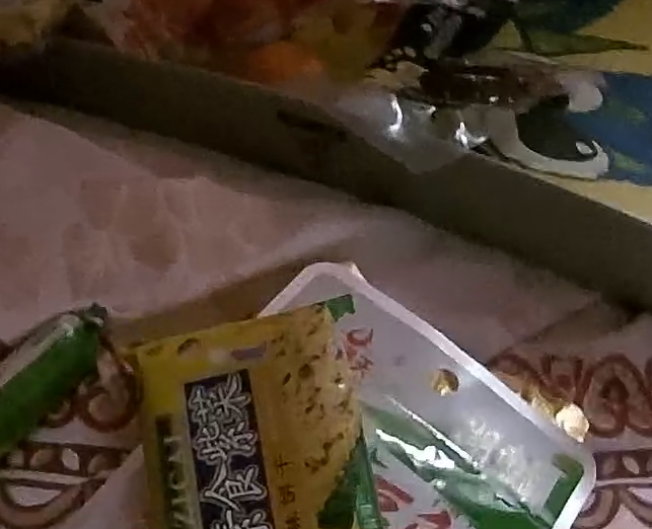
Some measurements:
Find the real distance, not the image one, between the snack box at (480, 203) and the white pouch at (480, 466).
About 8.3cm
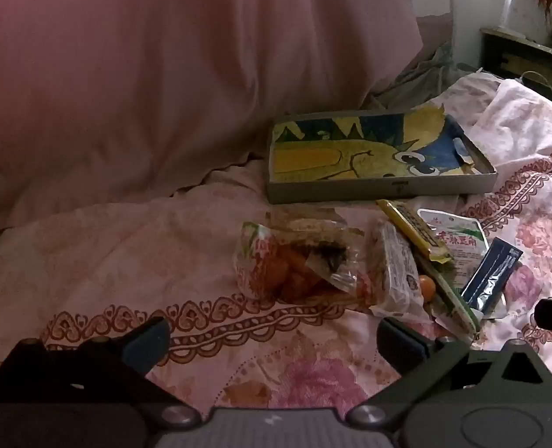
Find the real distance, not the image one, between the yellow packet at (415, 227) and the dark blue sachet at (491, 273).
About 11.0cm
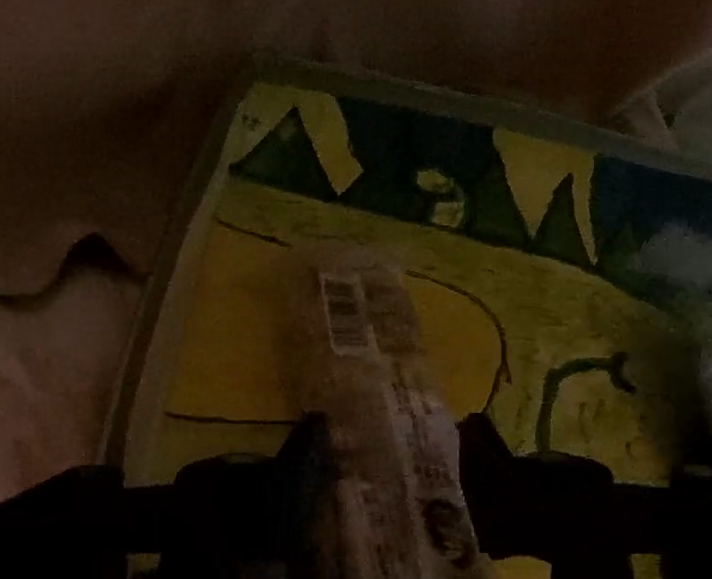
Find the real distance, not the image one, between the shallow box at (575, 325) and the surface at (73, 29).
About 22.0cm
